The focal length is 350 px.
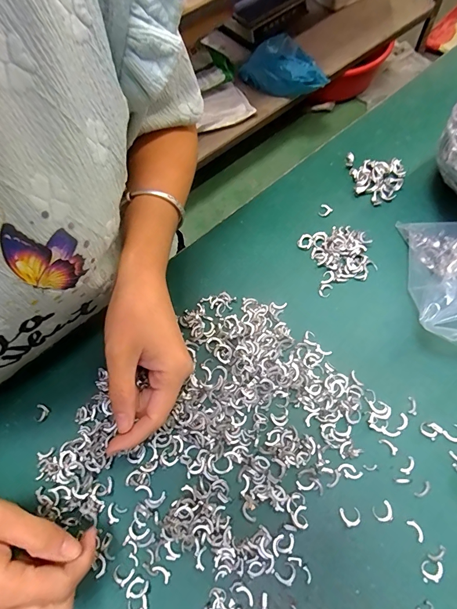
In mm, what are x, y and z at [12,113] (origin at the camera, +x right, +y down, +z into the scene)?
(-103, -91, 167)

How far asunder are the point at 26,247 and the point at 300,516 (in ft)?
0.86

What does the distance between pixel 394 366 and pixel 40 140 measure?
303 mm

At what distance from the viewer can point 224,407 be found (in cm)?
29.3

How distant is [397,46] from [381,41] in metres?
0.35

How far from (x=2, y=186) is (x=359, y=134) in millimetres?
382

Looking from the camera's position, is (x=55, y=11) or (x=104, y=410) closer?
(x=55, y=11)

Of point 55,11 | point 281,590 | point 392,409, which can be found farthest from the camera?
point 392,409

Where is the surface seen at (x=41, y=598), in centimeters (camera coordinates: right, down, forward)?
(-10.9, 17.2, 20.4)

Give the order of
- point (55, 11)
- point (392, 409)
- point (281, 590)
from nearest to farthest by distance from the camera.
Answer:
point (55, 11) < point (281, 590) < point (392, 409)

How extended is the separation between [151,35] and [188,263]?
188 millimetres

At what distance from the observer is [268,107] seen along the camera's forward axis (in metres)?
1.16

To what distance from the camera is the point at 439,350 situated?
306mm

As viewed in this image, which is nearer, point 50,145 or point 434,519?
point 50,145

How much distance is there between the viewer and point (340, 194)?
379 mm

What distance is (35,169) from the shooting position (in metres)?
0.18

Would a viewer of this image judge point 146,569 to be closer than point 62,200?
No

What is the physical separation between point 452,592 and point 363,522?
6.8 cm

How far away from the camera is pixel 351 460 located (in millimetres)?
276

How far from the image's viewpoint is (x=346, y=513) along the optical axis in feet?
0.86

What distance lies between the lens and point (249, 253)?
0.36m

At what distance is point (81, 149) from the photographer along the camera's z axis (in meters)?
0.19

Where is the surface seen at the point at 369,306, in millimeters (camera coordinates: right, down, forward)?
(131, 2, 326)
